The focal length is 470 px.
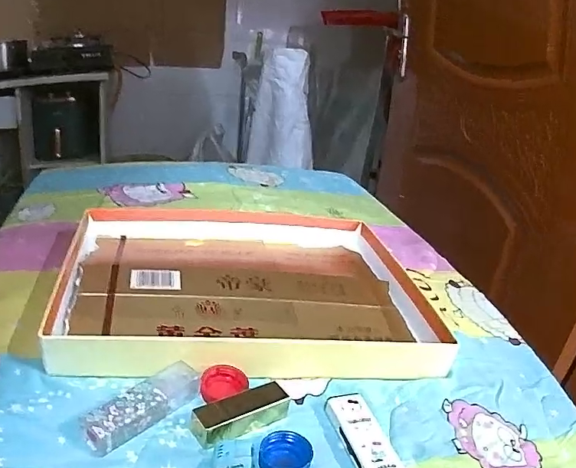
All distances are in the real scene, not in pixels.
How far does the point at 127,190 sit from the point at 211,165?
195 mm

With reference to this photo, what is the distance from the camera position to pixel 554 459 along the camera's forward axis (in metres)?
0.285

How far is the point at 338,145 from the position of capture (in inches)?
72.02

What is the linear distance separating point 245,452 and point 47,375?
143mm

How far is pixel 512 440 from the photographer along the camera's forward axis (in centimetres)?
29.5

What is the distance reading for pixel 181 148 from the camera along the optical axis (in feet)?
7.378

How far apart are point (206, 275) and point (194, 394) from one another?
0.149 metres

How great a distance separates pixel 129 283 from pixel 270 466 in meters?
0.215

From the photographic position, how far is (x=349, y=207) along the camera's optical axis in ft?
2.291

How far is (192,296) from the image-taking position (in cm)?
37.8

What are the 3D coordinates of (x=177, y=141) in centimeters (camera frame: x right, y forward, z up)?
(-51.1, 223.4, 46.4)

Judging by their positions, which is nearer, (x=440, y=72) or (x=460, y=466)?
(x=460, y=466)

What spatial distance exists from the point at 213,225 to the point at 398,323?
21.6cm

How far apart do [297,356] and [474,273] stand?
725 millimetres

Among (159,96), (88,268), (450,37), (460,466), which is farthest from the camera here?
(159,96)

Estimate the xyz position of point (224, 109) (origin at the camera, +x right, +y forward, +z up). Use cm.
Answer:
(-28.1, 225.8, 61.7)

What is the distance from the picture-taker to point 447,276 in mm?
533

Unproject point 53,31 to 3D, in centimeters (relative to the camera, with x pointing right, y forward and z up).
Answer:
(-99.5, 189.3, 102.8)

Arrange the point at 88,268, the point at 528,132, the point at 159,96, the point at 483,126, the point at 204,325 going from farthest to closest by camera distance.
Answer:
the point at 159,96 → the point at 483,126 → the point at 528,132 → the point at 88,268 → the point at 204,325

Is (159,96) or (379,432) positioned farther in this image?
(159,96)

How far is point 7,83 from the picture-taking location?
57.68 inches

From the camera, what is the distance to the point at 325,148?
1890 mm

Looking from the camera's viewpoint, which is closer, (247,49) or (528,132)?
(528,132)
